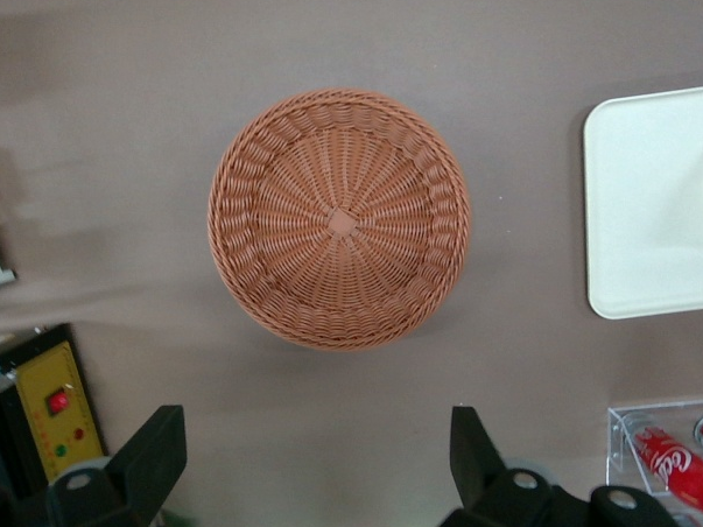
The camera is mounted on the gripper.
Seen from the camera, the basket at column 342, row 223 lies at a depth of 54.7 centimeters.
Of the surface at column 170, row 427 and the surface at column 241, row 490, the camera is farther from the surface at column 241, row 490.
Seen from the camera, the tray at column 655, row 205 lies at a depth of 54.4 centimeters.
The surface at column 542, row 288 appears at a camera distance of 56.9 centimeters.
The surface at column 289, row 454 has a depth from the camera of 62.3 centimeters.
